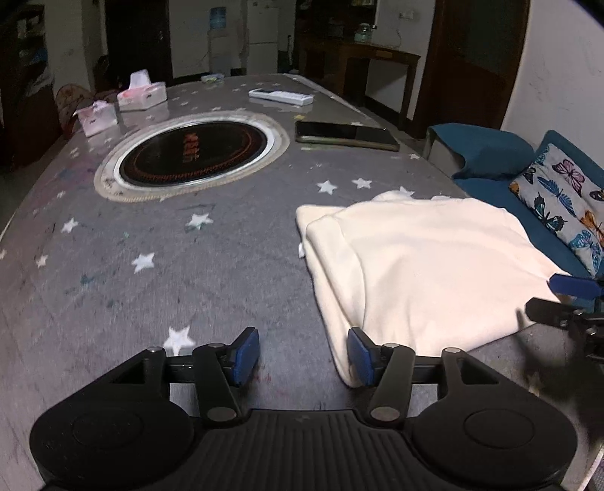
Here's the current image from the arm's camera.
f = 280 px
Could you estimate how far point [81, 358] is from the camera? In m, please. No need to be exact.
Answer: About 0.15 m from the camera.
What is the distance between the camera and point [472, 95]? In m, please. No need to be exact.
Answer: Approximately 1.56 m.
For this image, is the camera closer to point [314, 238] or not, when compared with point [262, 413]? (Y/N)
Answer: N
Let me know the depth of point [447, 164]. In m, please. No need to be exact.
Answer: Estimated at 1.01 m.
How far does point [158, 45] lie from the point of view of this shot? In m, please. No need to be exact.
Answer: Somewhere near 2.90 m.
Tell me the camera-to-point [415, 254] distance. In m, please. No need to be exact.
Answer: Approximately 0.21 m.
